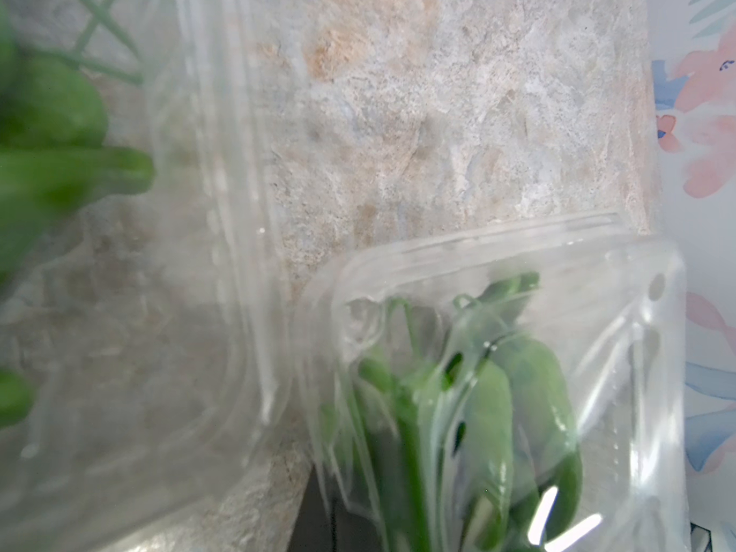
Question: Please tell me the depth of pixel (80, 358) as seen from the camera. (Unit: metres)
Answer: 0.086

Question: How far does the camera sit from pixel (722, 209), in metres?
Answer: 0.390

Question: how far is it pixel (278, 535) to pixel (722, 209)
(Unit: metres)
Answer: 0.485

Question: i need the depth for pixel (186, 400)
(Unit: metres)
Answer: 0.103

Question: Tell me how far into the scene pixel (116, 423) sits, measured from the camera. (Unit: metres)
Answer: 0.092

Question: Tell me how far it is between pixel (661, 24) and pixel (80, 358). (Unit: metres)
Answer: 0.557

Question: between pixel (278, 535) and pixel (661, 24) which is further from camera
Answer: pixel (661, 24)

